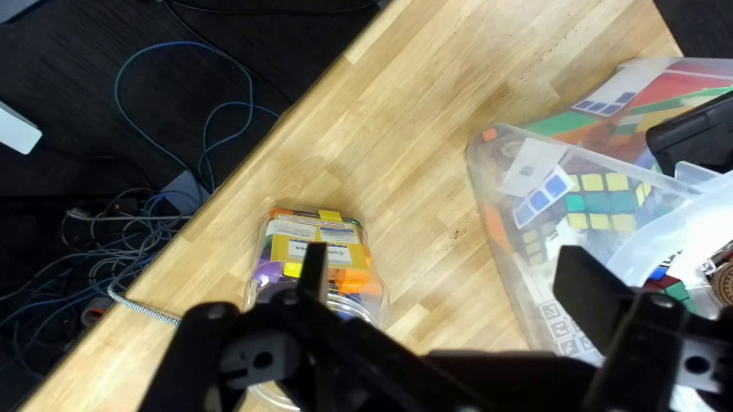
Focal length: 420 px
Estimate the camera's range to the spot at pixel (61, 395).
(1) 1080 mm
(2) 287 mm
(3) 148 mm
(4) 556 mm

(4)

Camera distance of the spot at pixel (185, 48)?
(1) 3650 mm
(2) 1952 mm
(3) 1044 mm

(3)

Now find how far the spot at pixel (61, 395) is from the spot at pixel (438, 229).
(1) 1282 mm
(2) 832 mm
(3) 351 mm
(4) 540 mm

(4)

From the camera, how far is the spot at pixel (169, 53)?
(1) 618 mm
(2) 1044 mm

(2)

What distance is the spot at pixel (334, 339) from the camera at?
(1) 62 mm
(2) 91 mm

(2)

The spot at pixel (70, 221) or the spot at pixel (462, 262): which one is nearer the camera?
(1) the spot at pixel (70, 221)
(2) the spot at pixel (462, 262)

(2)

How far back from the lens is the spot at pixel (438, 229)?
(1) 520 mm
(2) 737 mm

(1)

